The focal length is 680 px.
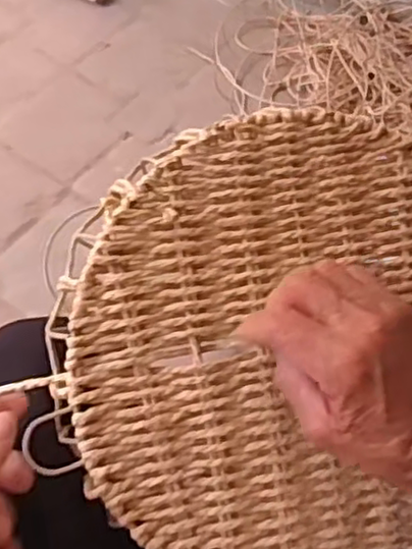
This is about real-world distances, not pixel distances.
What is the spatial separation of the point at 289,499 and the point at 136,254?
0.549 feet

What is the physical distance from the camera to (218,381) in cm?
40.3

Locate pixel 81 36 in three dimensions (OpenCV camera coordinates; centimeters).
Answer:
(-25.4, -49.2, 137.9)

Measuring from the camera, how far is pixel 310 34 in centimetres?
132.2

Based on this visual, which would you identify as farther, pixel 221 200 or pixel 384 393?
pixel 221 200

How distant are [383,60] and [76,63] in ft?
2.00

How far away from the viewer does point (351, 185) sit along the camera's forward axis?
0.41 metres

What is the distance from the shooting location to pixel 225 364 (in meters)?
0.40

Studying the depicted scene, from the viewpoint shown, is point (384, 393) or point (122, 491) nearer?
point (384, 393)

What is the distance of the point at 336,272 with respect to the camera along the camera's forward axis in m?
0.37

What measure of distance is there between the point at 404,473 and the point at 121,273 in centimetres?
18.4

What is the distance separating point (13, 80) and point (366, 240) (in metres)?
1.08

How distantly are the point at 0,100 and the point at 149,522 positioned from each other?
1069 mm

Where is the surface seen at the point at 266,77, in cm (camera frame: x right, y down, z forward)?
(12.0, -39.0, 129.6)

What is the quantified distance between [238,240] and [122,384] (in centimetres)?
10.3

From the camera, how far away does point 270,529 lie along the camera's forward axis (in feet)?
1.34

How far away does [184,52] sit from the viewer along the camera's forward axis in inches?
52.12

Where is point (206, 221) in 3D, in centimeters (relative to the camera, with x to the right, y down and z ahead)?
(0.1, -3.3, 40.4)

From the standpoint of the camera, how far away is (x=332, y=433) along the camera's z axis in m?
0.34

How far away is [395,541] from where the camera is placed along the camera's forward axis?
1.376 ft
